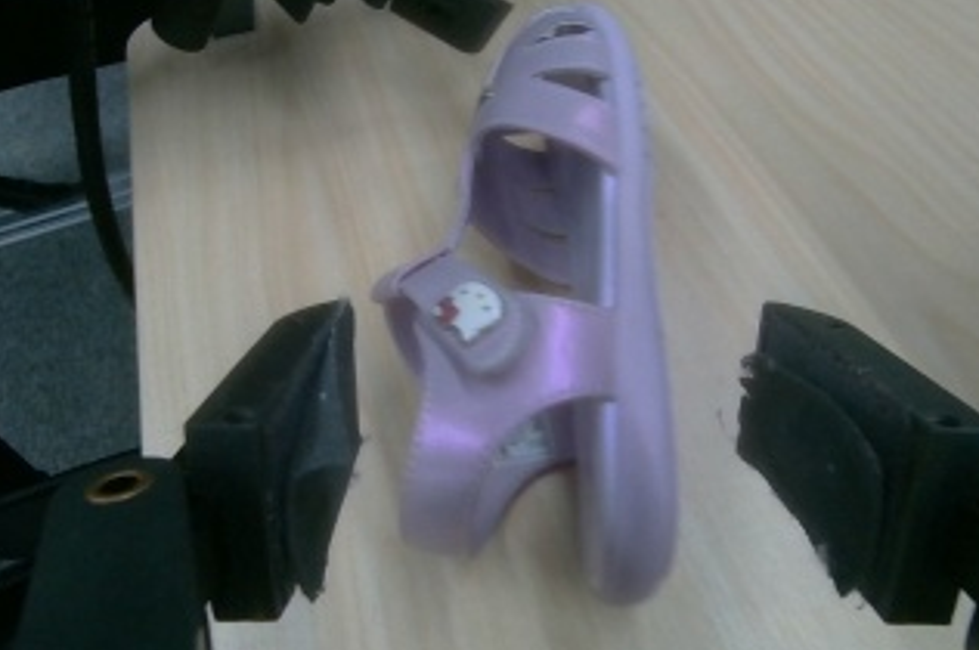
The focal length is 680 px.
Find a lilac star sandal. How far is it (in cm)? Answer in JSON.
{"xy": [540, 366], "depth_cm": 14.3}
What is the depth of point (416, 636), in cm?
17.1
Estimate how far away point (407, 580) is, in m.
0.178
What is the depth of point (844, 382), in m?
0.080
